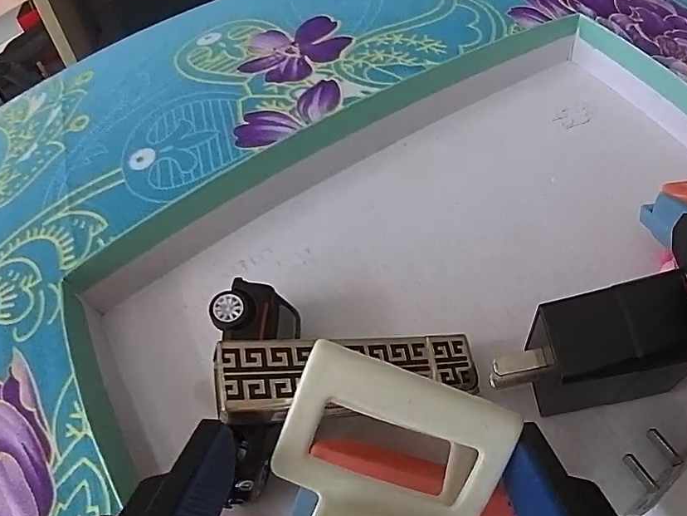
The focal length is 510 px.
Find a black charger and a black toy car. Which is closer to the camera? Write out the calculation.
Black charger: pixel (612, 344), depth ≈ 13.3 cm
Black toy car: pixel (255, 311), depth ≈ 15.9 cm
Comparison: 13.3 < 15.9
Closer: black charger
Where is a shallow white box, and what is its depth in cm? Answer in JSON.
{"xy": [438, 223], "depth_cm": 20.7}
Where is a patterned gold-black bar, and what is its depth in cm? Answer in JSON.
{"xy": [272, 373], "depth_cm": 13.6}
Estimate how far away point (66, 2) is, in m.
0.81
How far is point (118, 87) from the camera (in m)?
0.27
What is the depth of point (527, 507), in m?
0.10
